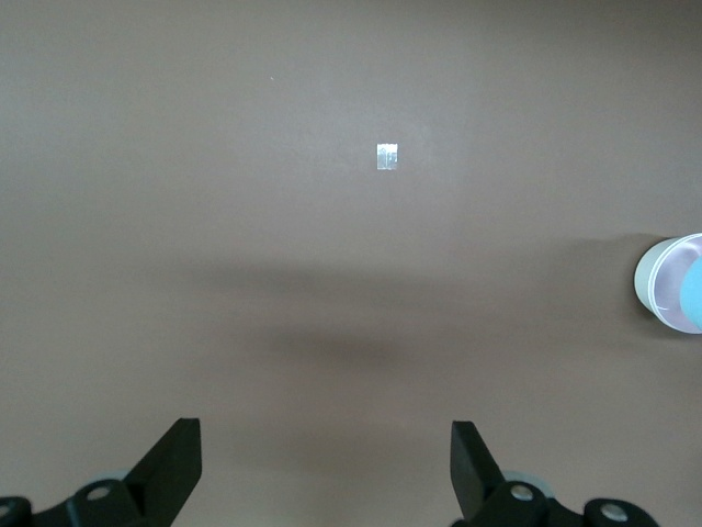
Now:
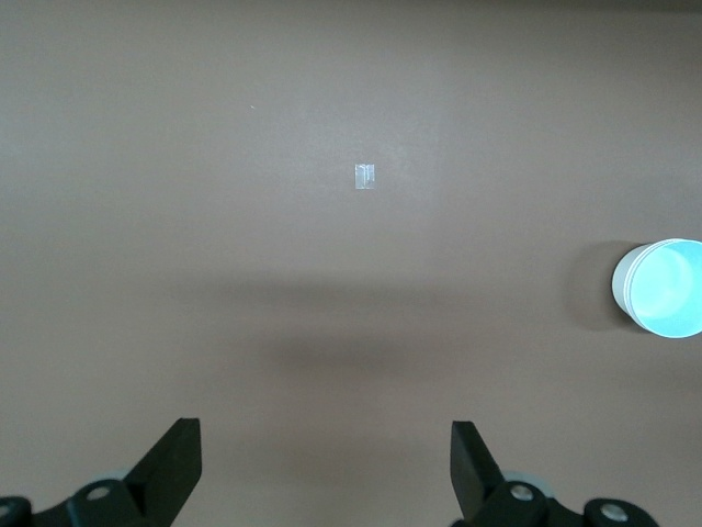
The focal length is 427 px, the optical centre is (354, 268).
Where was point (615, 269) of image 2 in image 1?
[639, 263]
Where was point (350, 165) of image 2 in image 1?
[372, 144]
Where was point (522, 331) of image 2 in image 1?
[541, 323]
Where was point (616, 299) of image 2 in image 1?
[638, 294]
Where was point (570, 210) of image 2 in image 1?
[597, 200]
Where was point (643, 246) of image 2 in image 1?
[670, 240]
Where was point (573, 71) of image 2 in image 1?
[608, 55]
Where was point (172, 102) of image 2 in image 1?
[187, 69]
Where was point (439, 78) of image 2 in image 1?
[469, 56]
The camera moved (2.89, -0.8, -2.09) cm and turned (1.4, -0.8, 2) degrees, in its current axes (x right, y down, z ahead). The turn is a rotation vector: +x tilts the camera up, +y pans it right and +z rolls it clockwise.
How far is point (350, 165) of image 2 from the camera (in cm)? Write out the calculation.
In image 1: (372, 144)
Lens distortion: small
Without the rotation = (372, 144) rotated by (-1.4, 0.8, -2) degrees = (374, 155)
Shift in x = 374 − 350 = 24 px
Pixels from centre = 374 − 354 = 20 px
Depth = (focal length × move right − pixels from centre × move ahead) ÷ shift = (427 × 2.89 − 20 × (-2.09)) ÷ 24 = (1234.03 − (-41.8)) ÷ 24 = 1275.83 ÷ 24 = 53.2 cm
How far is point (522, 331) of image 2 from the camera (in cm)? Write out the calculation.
In image 1: (541, 323)
Lens distortion: small
Without the rotation = (541, 323) rotated by (-1.4, 0.8, -2) degrees = (551, 327)
Shift in x = 551 − 522 = 29 px
Pixels from centre = 551 − 354 = 197 px
Depth = (focal length × move right − pixels from centre × move ahead) ÷ shift = (427 × 2.89 − 197 × (-2.09)) ÷ 29 = (1234.03 − (-411.73)) ÷ 29 = 1645.76 ÷ 29 = 56.8 cm
